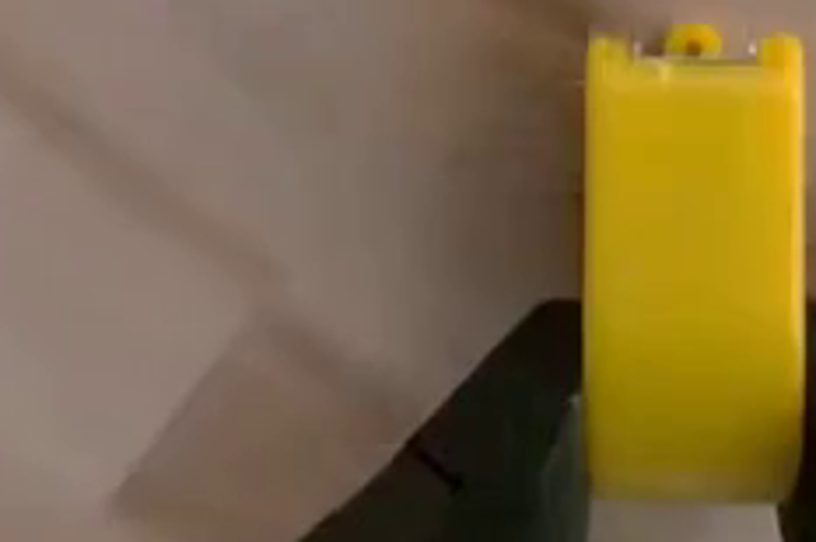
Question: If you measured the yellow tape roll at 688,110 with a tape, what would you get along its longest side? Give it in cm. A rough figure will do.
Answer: Around 4 centimeters

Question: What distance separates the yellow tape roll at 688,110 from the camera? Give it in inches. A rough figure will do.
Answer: Around 4 inches

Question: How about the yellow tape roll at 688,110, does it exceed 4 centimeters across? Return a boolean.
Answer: False

